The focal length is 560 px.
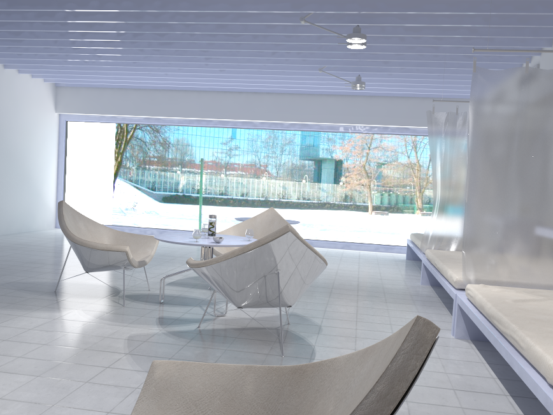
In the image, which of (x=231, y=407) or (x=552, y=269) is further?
(x=552, y=269)

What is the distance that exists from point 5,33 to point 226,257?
15.4ft

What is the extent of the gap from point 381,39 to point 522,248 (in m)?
2.81

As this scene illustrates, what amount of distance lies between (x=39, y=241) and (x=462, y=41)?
6.05 metres

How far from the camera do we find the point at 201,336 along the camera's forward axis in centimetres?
355

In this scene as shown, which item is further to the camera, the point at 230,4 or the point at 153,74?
the point at 153,74

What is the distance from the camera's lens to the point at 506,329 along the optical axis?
8.81ft

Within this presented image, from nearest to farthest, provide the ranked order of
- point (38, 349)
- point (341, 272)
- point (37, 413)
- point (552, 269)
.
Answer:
point (37, 413)
point (38, 349)
point (552, 269)
point (341, 272)

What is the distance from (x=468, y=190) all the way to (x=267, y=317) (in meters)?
1.69

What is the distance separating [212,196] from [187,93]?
2.48 metres

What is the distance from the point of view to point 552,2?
452cm

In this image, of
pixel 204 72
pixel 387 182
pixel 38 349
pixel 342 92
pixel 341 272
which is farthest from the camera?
pixel 387 182

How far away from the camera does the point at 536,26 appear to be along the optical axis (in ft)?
16.0

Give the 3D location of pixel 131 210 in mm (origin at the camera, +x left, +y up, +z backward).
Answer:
(2941, -65, -11424)

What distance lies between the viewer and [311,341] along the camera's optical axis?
11.8 feet

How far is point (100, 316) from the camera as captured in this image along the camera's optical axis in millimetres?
3907

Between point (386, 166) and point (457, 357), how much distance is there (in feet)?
24.5

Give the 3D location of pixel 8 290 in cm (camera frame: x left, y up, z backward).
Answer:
(219, -68, -458)

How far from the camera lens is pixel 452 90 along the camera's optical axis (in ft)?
27.4

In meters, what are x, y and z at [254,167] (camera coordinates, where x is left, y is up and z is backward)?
(0.43, 0.77, -11.01)

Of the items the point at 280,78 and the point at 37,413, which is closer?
the point at 37,413

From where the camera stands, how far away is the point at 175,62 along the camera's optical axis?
7.51 m

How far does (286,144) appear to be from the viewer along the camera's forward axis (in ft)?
35.8
